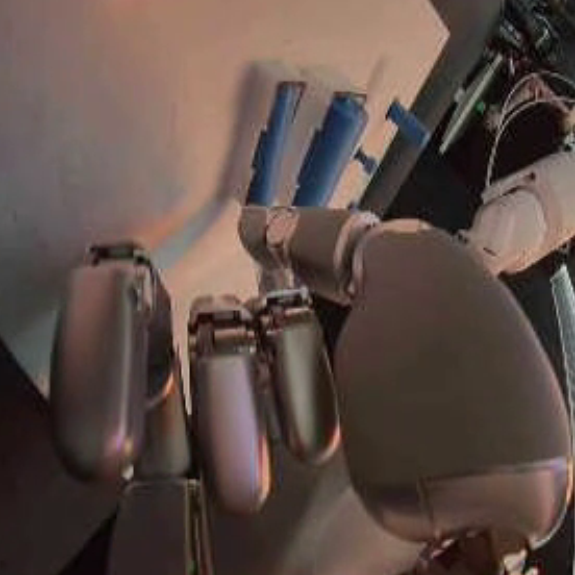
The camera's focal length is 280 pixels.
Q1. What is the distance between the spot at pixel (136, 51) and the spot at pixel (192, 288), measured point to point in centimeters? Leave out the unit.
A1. 12.1

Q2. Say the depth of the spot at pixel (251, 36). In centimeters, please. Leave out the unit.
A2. 8.8

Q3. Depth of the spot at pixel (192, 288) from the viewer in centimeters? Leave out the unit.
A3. 17.1

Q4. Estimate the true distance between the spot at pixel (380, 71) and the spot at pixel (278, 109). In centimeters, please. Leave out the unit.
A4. 11.9

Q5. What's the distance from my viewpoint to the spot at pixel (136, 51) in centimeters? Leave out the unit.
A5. 6.4

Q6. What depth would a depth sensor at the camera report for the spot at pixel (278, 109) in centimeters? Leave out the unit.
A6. 10.8

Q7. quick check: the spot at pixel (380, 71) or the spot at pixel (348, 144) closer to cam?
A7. spot at pixel (348, 144)

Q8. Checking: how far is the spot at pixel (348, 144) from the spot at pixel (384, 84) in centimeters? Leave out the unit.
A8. 10.0

